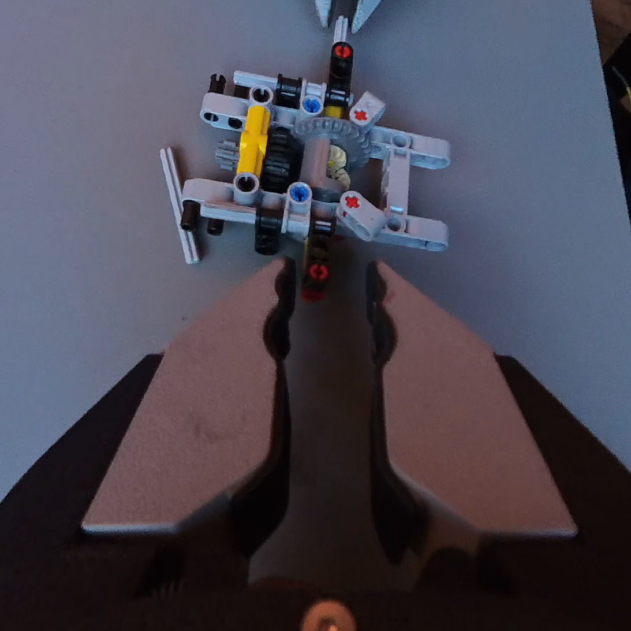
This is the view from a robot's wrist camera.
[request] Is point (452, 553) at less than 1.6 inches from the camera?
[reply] no
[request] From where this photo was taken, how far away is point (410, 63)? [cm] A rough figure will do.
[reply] The camera is 20 centimeters from point (410, 63).
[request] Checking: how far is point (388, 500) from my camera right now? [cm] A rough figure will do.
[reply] I'd estimate 7 centimeters.
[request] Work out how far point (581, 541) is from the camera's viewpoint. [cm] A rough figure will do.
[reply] About 6 centimeters from the camera.
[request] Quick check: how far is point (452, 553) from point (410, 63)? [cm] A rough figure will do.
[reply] I'd say 20 centimeters.
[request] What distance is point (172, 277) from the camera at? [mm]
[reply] About 147 millimeters from the camera.
